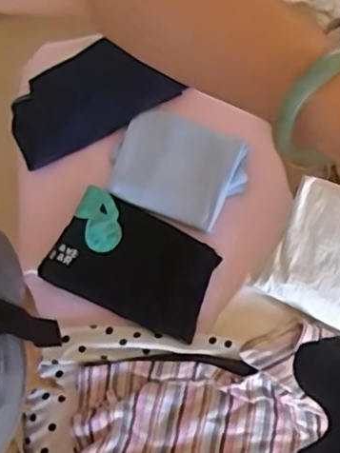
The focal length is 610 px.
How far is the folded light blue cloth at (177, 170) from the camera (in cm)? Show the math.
Endpoints: (119, 143), (243, 191)
True span: about 21.3 cm
Span in pixels = sqrt((243 - 119)^2 + (191 - 143)^2) = 133 px
Distance from the camera = focal length * true span / span in pixels = 610 * 21.3 / 133 = 97.7 cm
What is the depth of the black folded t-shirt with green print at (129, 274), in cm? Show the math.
Endpoints: (62, 231), (203, 301)
True span: about 24.1 cm
Span in pixels = sqrt((203 - 62)^2 + (301 - 231)^2) = 157 px
Distance from the camera = focal length * true span / span in pixels = 610 * 24.1 / 157 = 93.6 cm
